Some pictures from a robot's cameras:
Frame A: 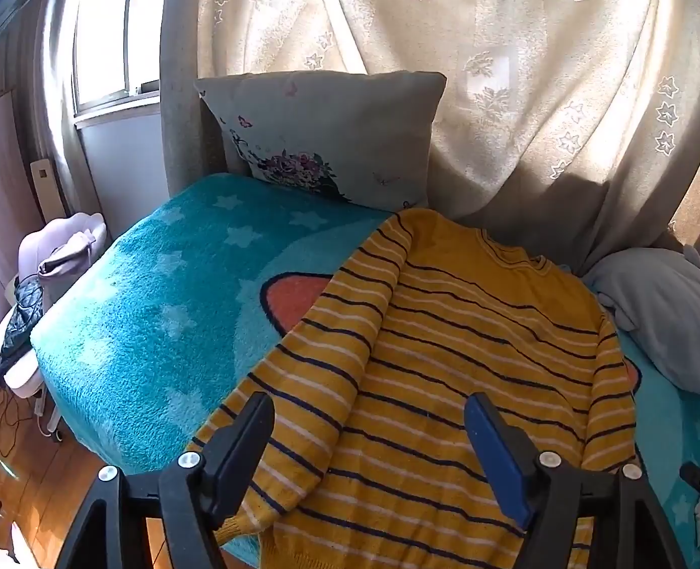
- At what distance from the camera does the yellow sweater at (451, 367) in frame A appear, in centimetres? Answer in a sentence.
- I'd estimate 29.6 cm.
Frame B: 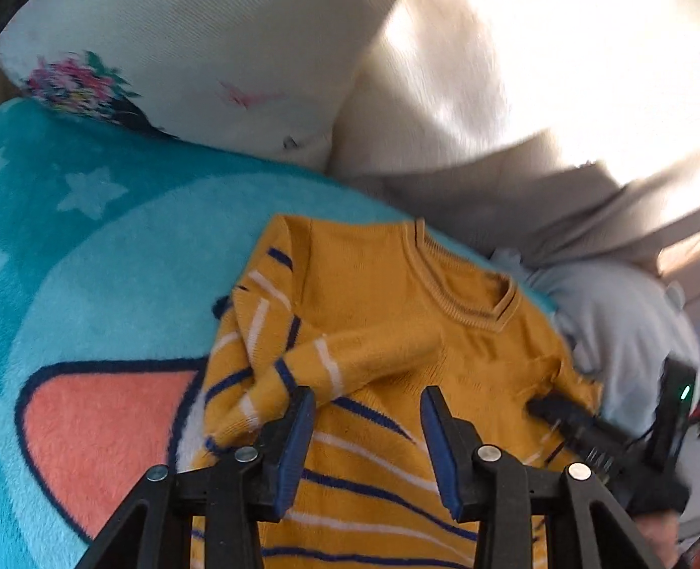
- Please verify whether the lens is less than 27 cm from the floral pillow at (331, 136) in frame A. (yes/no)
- no
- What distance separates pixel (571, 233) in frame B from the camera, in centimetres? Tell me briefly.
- Looks like 32.5 cm.
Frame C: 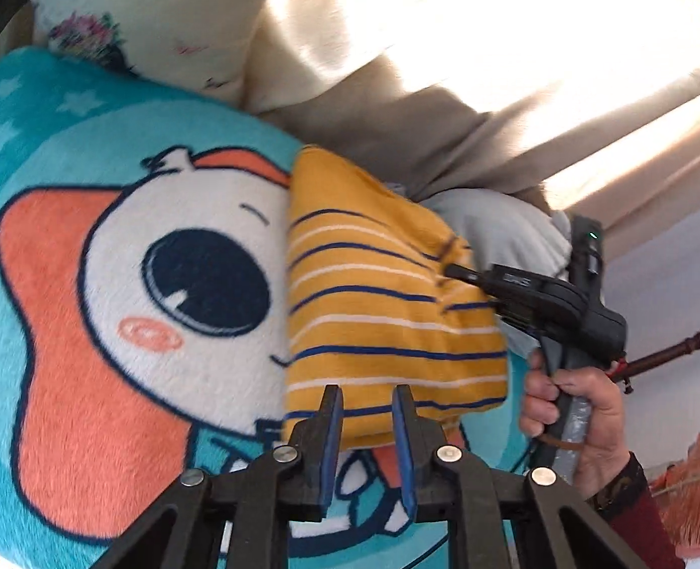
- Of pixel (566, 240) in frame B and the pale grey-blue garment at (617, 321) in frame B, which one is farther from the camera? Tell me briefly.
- Pixel (566, 240) in frame B, by depth.
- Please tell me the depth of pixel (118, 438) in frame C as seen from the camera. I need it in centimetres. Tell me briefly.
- Looks like 14.0 cm.
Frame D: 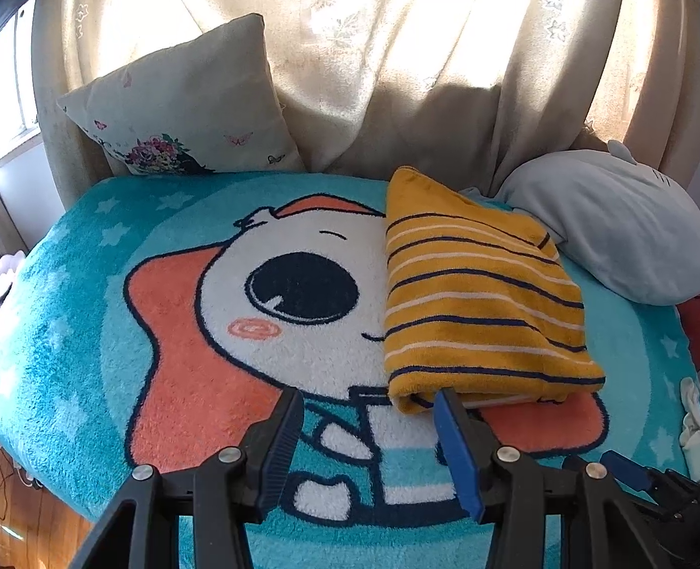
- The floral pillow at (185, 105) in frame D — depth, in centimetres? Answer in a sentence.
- That's 30.3 cm.
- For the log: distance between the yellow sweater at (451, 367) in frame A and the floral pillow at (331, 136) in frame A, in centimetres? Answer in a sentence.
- I'd say 32.3 cm.
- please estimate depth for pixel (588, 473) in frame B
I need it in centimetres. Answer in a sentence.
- I'd say 5.4 cm.
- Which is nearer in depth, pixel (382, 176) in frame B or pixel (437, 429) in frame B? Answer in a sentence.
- It's pixel (437, 429) in frame B.
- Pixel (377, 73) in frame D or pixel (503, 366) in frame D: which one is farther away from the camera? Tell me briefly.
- Farther: pixel (377, 73) in frame D
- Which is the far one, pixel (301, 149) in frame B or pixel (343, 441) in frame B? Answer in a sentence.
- I think pixel (301, 149) in frame B.
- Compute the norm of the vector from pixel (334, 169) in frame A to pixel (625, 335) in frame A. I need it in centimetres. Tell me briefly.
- roughly 55.2 cm
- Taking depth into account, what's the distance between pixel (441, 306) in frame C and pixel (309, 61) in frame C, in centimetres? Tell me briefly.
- Close to 28.8 cm.
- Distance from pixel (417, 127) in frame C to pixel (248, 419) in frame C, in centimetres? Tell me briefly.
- Just about 41.5 cm.
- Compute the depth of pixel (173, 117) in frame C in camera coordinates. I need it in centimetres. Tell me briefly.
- Looks like 26.6 cm.
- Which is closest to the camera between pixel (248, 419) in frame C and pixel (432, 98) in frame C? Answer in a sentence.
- Pretty sure it's pixel (248, 419) in frame C.
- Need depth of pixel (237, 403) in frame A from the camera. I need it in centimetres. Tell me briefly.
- Roughly 25.2 cm.
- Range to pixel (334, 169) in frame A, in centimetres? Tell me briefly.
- 43.8 cm from the camera.
